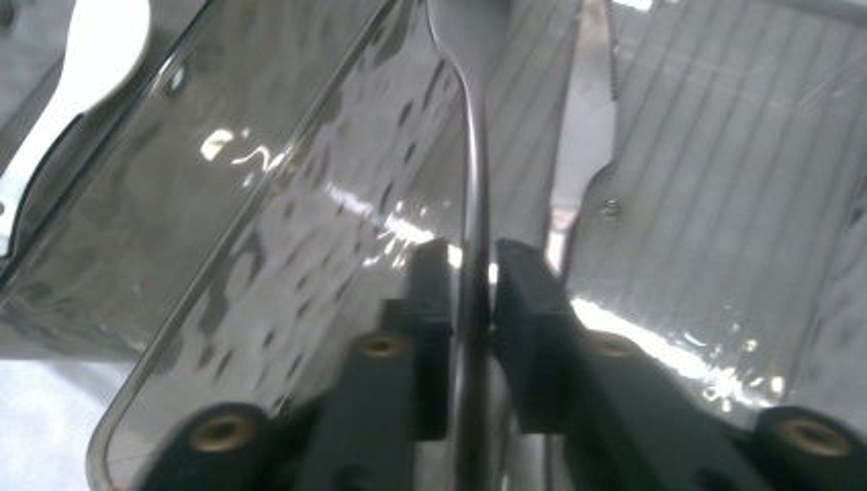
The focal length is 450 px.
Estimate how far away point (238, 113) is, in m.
0.142
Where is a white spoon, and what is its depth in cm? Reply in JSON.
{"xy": [109, 25], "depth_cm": 19.5}
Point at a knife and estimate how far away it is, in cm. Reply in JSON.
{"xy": [587, 127], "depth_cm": 17.6}
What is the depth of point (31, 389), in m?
0.174
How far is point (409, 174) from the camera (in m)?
0.174
